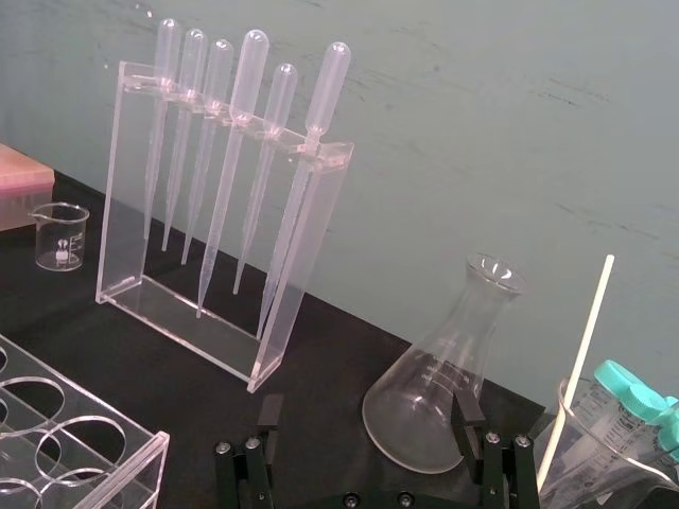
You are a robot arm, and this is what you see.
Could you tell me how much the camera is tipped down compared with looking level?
24 deg.
